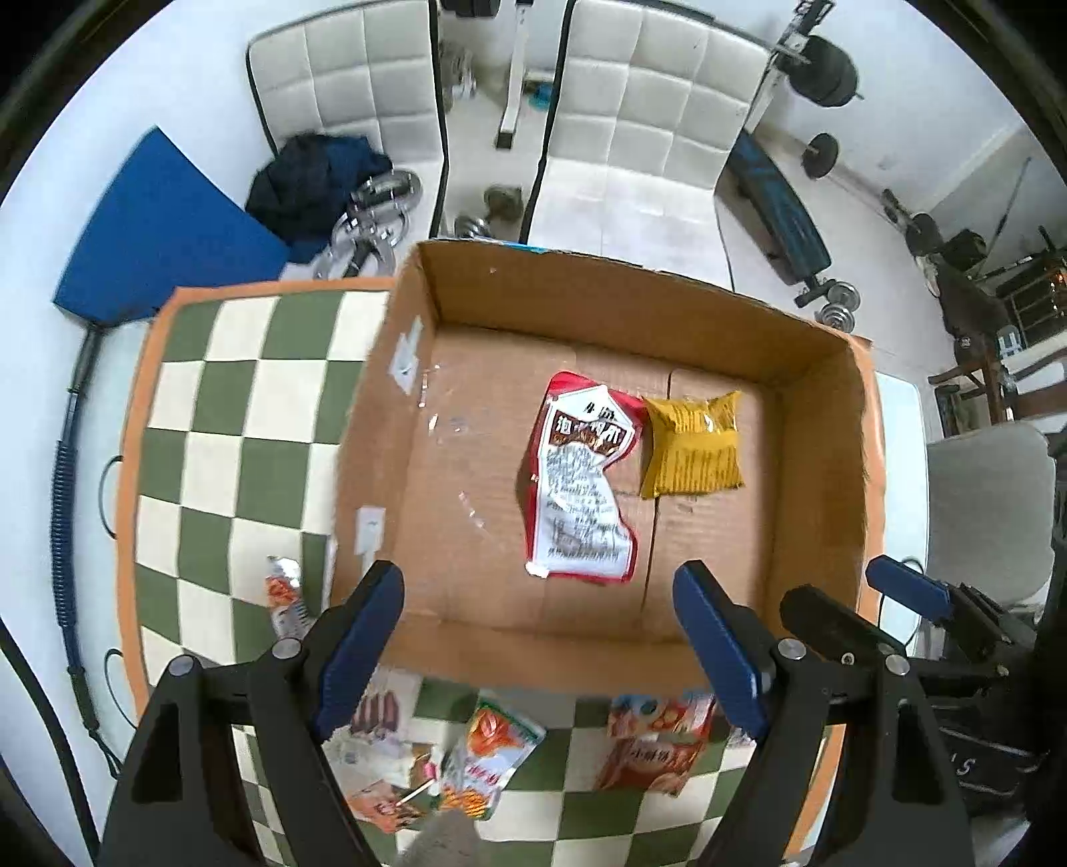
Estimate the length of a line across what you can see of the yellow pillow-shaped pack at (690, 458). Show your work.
Physical size: about 7.6 cm
Edges: (689, 399), (692, 496)
Size in the image = sqrt((692 - 689)^2 + (496 - 399)^2) = 97 px
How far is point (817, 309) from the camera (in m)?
1.205
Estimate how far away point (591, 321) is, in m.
0.291
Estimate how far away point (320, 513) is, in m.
0.295
